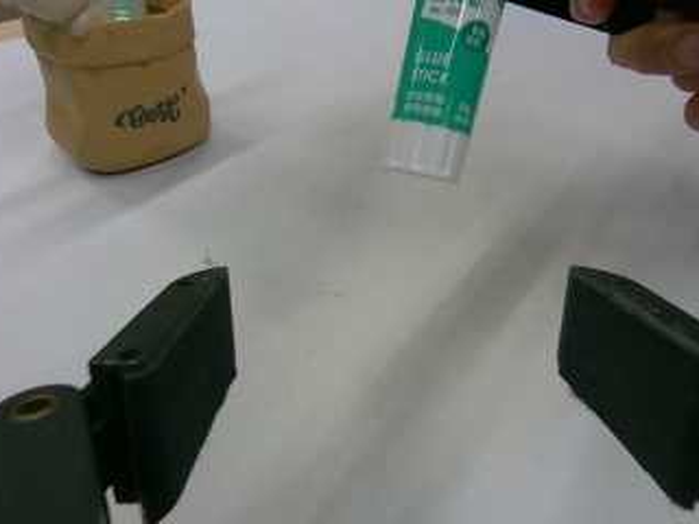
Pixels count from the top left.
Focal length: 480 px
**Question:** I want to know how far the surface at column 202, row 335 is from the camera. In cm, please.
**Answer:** 8.2 centimeters

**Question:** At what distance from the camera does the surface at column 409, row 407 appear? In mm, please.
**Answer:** 177 millimeters

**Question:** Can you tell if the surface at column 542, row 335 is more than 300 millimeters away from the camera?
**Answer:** no

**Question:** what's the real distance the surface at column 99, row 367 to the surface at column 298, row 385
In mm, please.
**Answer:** 121 millimeters

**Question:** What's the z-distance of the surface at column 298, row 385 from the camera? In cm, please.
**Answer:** 18.1 centimeters

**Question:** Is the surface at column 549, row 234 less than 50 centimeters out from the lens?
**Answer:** yes

